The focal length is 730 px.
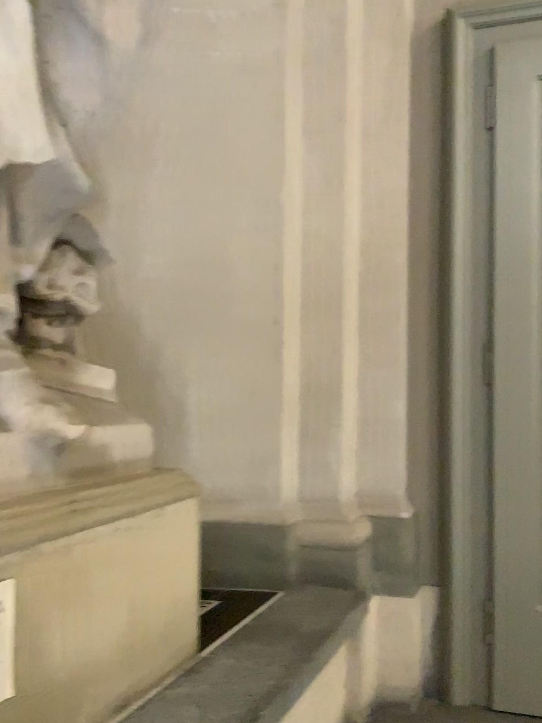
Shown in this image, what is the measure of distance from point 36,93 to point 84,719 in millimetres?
1203

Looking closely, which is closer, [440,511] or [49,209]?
[49,209]

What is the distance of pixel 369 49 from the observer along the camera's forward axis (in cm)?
298

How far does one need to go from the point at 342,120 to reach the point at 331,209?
1.18 ft

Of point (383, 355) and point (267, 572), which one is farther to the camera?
point (383, 355)

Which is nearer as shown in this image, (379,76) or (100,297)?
(100,297)

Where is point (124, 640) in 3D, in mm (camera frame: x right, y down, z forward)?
(-330, 630, 1637)

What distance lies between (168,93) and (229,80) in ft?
0.77

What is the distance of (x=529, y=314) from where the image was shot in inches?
108

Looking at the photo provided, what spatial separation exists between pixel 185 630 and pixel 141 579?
0.30 m

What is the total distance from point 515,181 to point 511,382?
2.52 ft

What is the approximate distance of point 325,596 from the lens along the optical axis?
2521 millimetres

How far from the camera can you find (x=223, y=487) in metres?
2.69

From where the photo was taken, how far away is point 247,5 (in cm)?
276

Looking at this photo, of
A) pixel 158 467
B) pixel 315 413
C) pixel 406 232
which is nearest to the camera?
pixel 158 467

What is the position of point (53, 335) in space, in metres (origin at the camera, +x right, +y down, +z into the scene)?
(-0.53, -0.06, 1.77)

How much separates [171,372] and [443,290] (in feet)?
3.73

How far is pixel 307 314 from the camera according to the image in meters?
2.85

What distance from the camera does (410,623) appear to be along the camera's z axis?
2.91 m

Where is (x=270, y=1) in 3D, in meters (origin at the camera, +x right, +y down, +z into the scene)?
(0.00, -1.36, 2.78)

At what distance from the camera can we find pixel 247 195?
107 inches

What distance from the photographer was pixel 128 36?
1406 mm

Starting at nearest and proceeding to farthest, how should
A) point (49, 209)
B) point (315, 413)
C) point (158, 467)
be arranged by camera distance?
point (49, 209) < point (158, 467) < point (315, 413)
